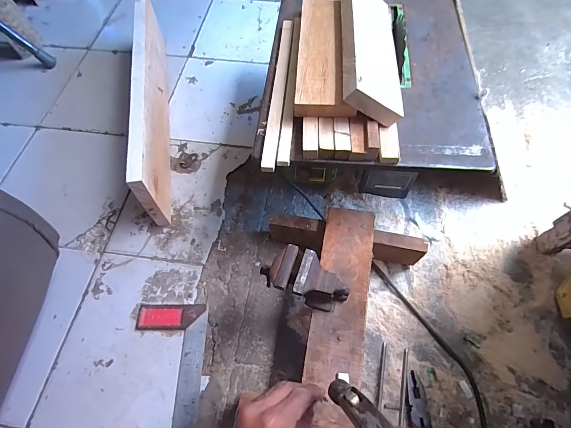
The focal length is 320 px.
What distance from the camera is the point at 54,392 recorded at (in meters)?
0.529

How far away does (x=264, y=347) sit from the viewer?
1.852 ft

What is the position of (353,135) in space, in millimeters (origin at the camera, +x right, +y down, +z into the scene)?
(94, -108, 446)

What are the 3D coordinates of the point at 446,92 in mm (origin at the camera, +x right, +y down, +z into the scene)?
(248, -187, 497)

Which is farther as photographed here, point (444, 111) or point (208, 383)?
point (208, 383)

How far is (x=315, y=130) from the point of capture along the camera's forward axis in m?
0.455

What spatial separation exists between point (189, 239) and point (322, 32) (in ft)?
1.462

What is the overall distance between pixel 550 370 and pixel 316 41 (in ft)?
2.141

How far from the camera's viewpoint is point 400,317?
1.891ft

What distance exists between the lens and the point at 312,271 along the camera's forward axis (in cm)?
43.5

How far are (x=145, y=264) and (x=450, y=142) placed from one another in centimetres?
57.0

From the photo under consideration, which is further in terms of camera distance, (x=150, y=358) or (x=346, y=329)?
(x=150, y=358)

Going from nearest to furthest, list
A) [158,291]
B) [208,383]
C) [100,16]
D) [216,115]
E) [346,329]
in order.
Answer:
1. [346,329]
2. [208,383]
3. [158,291]
4. [216,115]
5. [100,16]

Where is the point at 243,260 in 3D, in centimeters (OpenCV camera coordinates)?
(-8.3, 9.2, 64.0)

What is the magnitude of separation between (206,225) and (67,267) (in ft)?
0.902

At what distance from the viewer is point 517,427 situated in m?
0.491

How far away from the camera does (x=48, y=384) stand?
53.4cm

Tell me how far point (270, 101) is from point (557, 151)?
672mm

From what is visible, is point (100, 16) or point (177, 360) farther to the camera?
point (100, 16)

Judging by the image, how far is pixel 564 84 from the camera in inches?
32.04

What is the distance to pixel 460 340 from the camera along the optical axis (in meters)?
0.554

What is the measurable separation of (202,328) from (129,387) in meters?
0.143

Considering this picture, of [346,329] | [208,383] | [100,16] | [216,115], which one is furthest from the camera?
[100,16]
